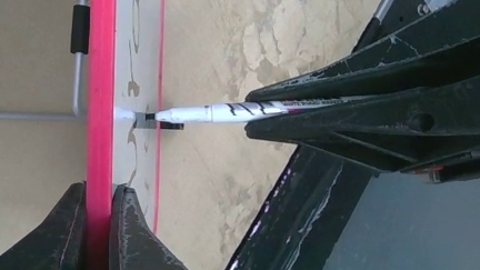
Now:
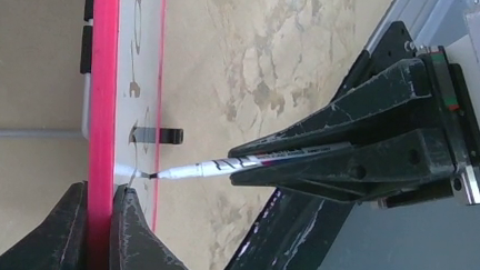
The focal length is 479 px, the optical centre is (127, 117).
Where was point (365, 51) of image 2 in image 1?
[374, 19]
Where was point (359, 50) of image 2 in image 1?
[368, 18]
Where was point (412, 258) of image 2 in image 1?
[437, 228]
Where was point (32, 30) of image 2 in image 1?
[20, 24]
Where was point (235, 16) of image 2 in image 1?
out of view
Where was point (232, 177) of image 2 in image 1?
moved
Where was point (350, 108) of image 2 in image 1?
moved
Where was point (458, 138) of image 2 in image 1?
moved
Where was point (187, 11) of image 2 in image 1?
out of view
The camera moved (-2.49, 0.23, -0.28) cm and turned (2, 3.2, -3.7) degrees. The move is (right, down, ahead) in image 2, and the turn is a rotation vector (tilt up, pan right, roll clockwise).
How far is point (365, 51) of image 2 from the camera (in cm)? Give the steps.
In image 1: (374, 19)
Lens distortion: small
With the camera's turn undone = (374, 19) rotated by (-2, -3.2, 3.7) degrees = (345, 53)
Shift in x = 345 − 365 = -20 px
Pixels from centre = 345 − 127 = 218 px
Depth = (focal length × move right − pixels from centre × move ahead) ÷ shift = (479 × (-2.49) − 218 × (-0.28)) ÷ (-20) = (-1192.71 − (-61.04)) ÷ (-20) = -1131.67 ÷ (-20) = 56.6 cm
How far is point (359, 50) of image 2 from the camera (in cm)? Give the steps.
In image 1: (368, 18)
Lens distortion: small
With the camera's turn undone = (368, 18) rotated by (-2, -3.2, 3.7) degrees = (339, 52)
Shift in x = 339 − 359 = -20 px
Pixels from centre = 339 − 127 = 212 px
Depth = (focal length × move right − pixels from centre × move ahead) ÷ shift = (479 × (-2.49) − 212 × (-0.28)) ÷ (-20) = (-1192.71 − (-59.36)) ÷ (-20) = -1133.35 ÷ (-20) = 56.7 cm
